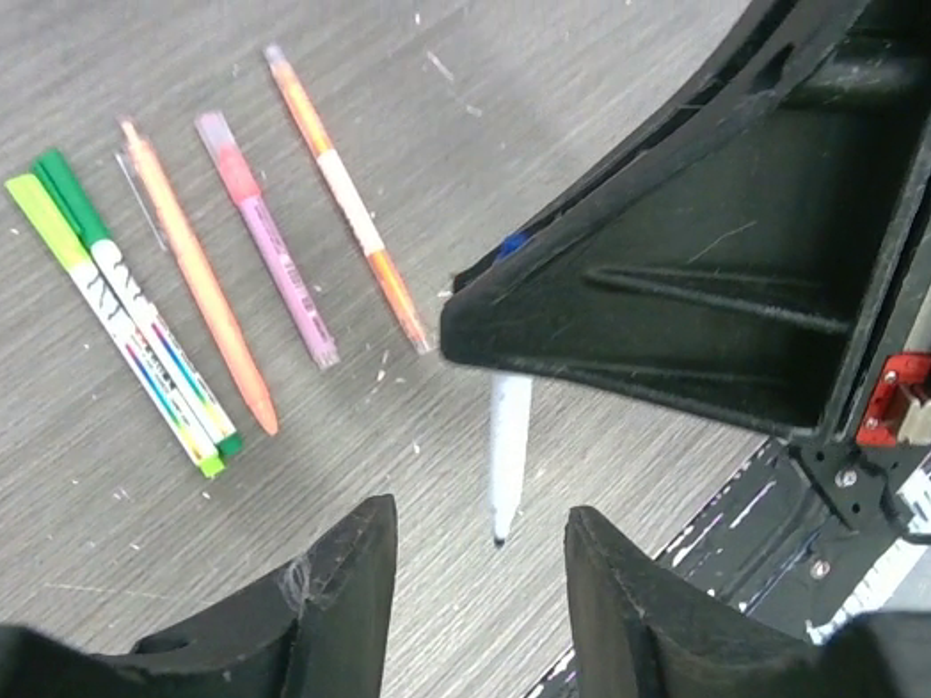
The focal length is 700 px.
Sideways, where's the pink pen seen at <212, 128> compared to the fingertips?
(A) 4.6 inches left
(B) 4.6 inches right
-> A
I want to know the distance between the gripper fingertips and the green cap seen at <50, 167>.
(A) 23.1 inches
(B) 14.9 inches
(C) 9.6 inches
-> C
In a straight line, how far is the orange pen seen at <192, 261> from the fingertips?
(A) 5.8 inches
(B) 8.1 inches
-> B
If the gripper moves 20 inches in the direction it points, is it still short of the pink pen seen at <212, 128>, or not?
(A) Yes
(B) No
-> B
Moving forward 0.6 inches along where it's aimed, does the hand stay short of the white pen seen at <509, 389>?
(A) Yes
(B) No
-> A
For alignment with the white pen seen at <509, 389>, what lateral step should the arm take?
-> 0.3 inches right
